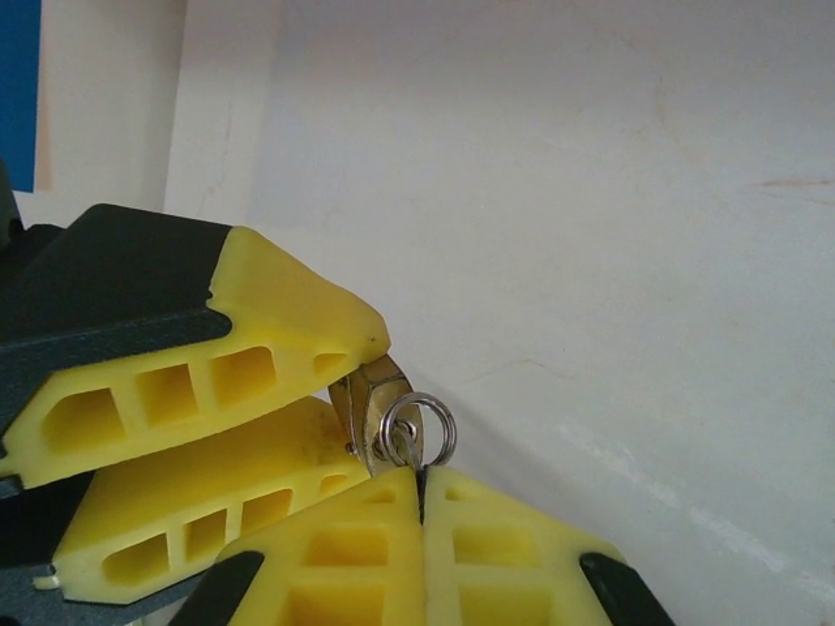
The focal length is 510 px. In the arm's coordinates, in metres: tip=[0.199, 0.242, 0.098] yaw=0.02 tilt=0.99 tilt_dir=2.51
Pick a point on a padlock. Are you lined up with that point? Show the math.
Padlock: at (369, 395)
Where the gripper would land if lowered vertically: (651, 442)
Offset right in the picture ≈ -0.007 m
Offset up in the picture ≈ 0.018 m
Picture right, in the arm's axes = (cos(yaw), sin(yaw)) = (cos(0.02), sin(0.02)) = (1.000, 0.020)
Picture up, in the arm's axes = (-sin(yaw), cos(yaw)) = (-0.020, 1.000)
Move = offset right × picture right + offset up × picture up = -0.007 × (1.000, 0.020) + 0.018 × (-0.020, 1.000) = (-0.007, 0.018) m
Goal = tip + move = (0.199, 0.242) + (-0.007, 0.018) = (0.192, 0.260) m
Distance to move = √((-0.007)² + 0.018²) = 0.019 m
Lined up (within 0.02 m)? 0.019 < 0.02, so yes
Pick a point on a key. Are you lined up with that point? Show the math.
Key: at (409, 450)
Where the gripper would land if lowered vertically: (651, 442)
Offset right in the picture ≈ -0.006 m
Offset up in the picture ≈ 0.007 m
Picture right, in the arm's axes = (cos(yaw), sin(yaw)) = (cos(0.02), sin(0.02)) = (1.000, 0.020)
Picture up, in the arm's axes = (-sin(yaw), cos(yaw)) = (-0.020, 1.000)
Move = offset right × picture right + offset up × picture up = -0.006 × (1.000, 0.020) + 0.007 × (-0.020, 1.000) = (-0.006, 0.007) m
Goal = tip + move = (0.199, 0.242) + (-0.006, 0.007) = (0.193, 0.249) m
Distance to move = √((-0.006)² + 0.007²) = 0.009 m
Lined up (within 0.02 m)? 0.009 < 0.02, so yes
